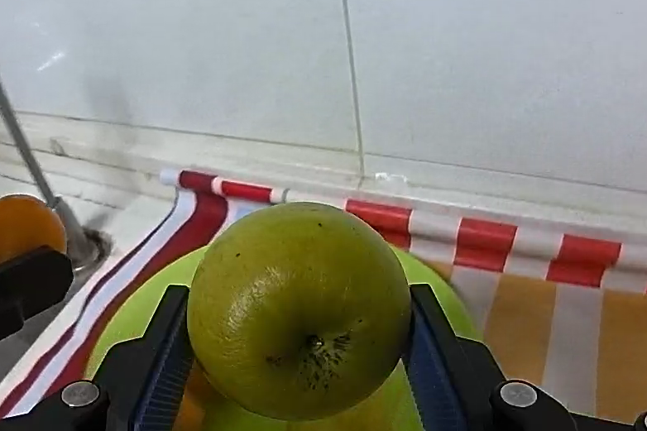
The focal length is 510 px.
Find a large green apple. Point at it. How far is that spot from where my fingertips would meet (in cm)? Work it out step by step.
Where the fingertips would meet: at (302, 300), depth: about 12.9 cm
Large green apple: at (297, 298), depth: about 9.5 cm
Ahead = object depth - fingertip depth = 9.5 - 12.9 = -3.4 cm
Right of the fingertips: about -0.1 cm
Down from the fingertips: about -1.0 cm
Total distance = sqrt(ahead^2 + right^2 + down^2) = sqrt((-3.4)^2 + (-0.1)^2 + (-1.0)^2) = 3.5 cm
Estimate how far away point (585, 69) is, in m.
0.236
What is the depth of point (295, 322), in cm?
9.5
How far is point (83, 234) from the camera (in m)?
0.394
